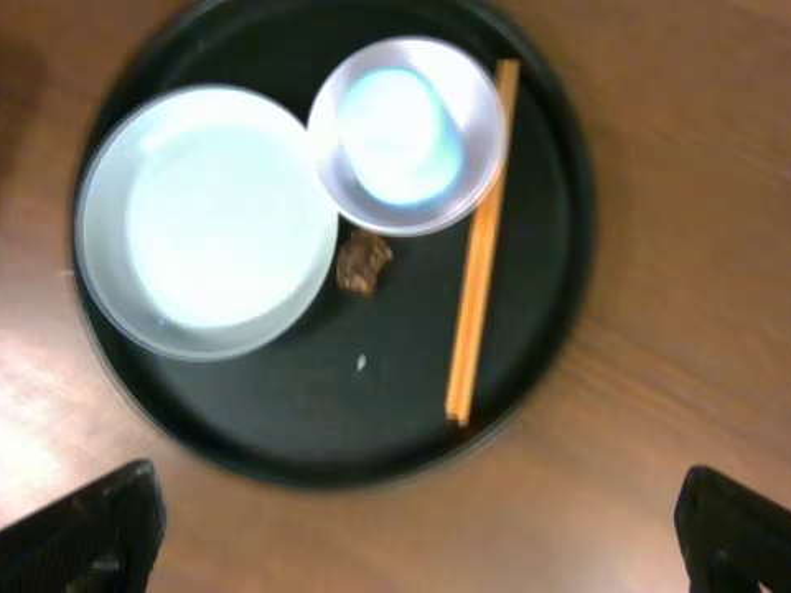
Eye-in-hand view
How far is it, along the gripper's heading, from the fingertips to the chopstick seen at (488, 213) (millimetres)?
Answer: 275 millimetres.
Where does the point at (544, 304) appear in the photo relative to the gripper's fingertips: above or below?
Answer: Above.
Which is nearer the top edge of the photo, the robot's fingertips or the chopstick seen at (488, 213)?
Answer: The chopstick seen at (488, 213).
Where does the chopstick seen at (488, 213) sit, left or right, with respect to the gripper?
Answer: Right.
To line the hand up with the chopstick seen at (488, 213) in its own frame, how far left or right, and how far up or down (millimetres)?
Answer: Right by 49 millimetres and down by 28 millimetres.
